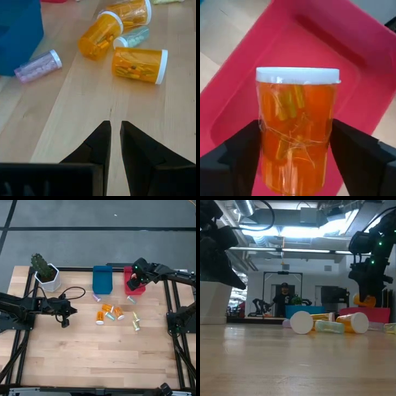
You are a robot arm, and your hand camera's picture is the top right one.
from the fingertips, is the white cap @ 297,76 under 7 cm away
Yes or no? yes
